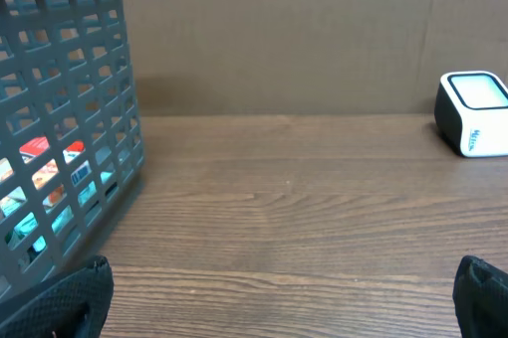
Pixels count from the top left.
[request] Under 50 centimetres from my fingertips to the basket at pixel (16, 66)? True or false?
[reply] true
